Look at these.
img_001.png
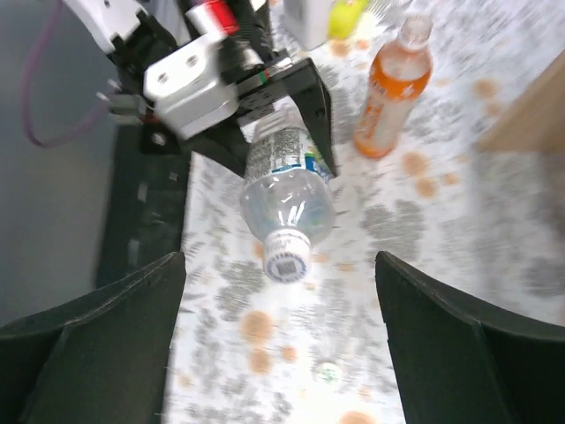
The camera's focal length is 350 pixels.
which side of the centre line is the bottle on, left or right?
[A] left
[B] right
B
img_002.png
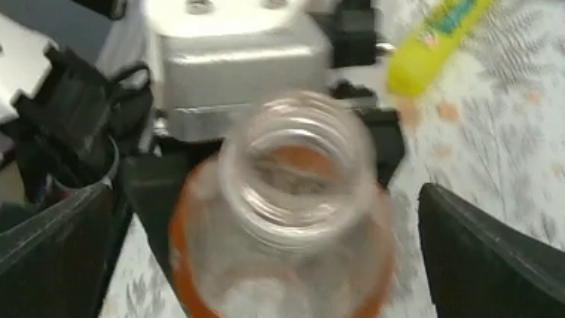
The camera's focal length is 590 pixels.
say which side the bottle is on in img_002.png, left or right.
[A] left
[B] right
B
